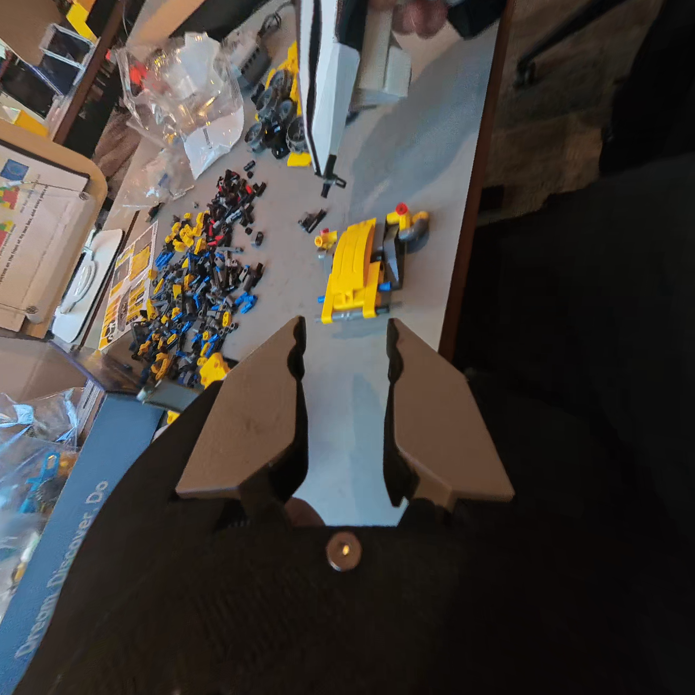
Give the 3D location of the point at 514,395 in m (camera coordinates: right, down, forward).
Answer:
(0.182, 0.052, 0.317)

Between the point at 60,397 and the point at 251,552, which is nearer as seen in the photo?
the point at 251,552

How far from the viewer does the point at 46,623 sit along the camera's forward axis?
258 millimetres

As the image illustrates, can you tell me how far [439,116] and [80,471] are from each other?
41.8cm

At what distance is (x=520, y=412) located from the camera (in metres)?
0.31

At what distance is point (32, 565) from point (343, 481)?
0.28 metres

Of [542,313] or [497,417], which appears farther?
[542,313]

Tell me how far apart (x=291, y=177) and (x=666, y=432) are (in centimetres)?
37.7

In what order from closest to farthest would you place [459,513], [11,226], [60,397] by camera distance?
[459,513] < [60,397] < [11,226]

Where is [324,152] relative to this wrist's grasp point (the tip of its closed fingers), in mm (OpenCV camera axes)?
(-15, -109, 33)

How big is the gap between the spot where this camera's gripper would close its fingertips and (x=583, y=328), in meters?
0.21

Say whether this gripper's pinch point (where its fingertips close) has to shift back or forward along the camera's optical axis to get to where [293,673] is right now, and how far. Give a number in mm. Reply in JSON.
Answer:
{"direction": "back", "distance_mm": 114}

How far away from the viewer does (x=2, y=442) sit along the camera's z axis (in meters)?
0.34

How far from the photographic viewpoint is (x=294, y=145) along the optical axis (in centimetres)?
29.2

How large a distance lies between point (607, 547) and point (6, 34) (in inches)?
93.24

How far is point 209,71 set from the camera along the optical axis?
403mm

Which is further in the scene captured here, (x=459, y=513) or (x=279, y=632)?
(x=459, y=513)

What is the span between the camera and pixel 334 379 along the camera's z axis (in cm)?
20.7

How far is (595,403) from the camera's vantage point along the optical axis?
0.24m

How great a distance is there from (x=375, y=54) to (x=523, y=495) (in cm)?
22.3

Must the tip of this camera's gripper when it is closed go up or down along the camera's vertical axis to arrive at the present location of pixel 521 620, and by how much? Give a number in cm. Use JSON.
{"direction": "down", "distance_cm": 5.5}

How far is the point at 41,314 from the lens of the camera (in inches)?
16.52

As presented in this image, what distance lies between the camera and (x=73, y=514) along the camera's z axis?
0.26 m

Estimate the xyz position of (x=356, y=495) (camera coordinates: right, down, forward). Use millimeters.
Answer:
(5, 89, 176)

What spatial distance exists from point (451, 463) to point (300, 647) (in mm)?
44

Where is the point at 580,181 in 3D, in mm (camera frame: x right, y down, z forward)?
(634, -453, 793)

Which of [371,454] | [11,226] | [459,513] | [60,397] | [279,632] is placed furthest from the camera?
[11,226]
